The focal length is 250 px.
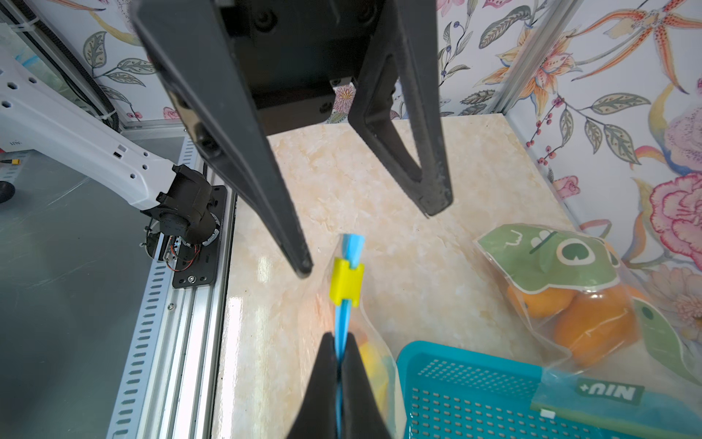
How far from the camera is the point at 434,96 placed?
0.092 m

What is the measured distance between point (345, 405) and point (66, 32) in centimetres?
75.3

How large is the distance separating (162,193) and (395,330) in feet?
1.324

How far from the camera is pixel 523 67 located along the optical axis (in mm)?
610

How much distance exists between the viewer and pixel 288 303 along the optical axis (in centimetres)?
42.5

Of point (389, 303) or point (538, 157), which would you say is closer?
point (389, 303)

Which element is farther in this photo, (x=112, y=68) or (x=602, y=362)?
(x=112, y=68)

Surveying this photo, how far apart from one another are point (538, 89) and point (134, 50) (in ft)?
2.997

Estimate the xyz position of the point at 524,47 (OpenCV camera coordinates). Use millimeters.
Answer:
(436, -364, 588)

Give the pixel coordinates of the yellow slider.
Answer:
[345, 285]

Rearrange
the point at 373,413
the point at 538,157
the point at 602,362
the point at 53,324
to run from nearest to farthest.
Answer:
1. the point at 373,413
2. the point at 602,362
3. the point at 53,324
4. the point at 538,157

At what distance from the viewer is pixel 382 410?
221 mm

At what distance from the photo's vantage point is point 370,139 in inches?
5.11

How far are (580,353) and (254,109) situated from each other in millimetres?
446

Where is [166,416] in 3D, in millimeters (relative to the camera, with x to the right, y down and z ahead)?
(-250, 273, 348)

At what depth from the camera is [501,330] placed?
409mm

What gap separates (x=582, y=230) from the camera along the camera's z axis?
0.523m

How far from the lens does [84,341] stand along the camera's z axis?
0.389 m
